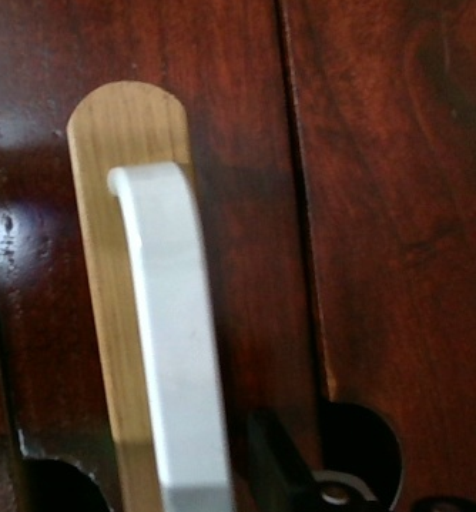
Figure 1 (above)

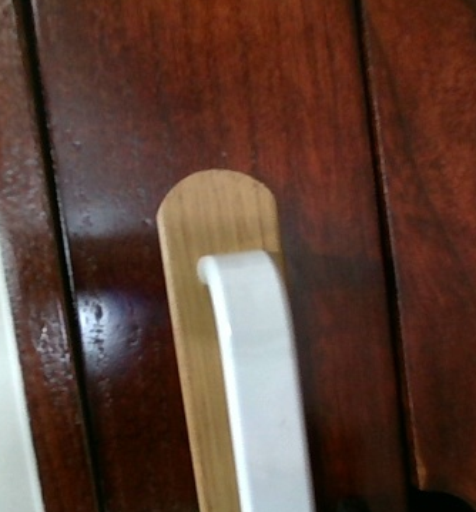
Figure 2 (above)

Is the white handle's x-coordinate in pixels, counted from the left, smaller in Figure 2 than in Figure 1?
no
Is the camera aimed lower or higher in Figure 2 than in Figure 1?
higher
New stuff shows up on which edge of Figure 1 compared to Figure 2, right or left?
right
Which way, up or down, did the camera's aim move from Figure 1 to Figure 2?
up
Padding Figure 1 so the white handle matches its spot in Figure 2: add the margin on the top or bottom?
top
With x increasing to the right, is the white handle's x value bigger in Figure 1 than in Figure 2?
no
